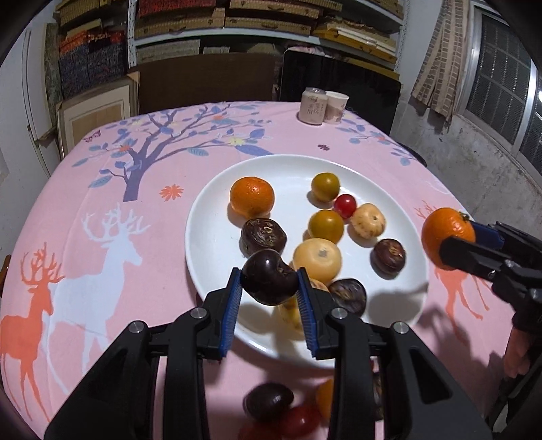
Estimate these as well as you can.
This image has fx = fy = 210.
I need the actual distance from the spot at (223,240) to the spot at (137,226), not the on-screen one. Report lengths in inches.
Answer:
4.4
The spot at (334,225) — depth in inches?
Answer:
7.7
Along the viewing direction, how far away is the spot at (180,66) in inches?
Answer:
34.5
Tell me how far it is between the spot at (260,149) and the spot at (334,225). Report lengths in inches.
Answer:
8.9
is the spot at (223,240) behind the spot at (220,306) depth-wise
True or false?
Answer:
true
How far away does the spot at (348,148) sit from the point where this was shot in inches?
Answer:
16.2
